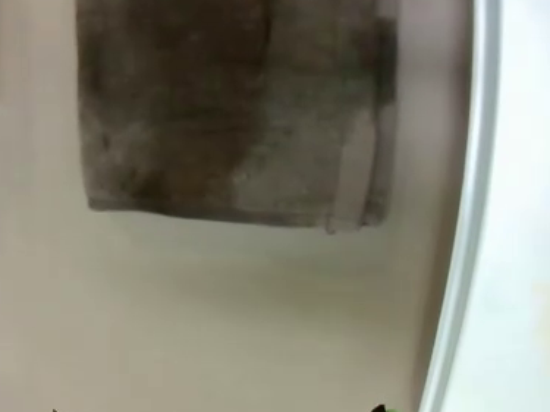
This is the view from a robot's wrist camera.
[request] the depth at pixel (121, 408)? Answer in mm.
[reply] approx. 325 mm
[request] Give the 3D distance separating pixel (191, 40) and pixel (345, 169). Answer in mm.
[reply] approx. 99 mm
[request] Quick one: depth of pixel (446, 305)? Answer in mm.
[reply] approx. 241 mm
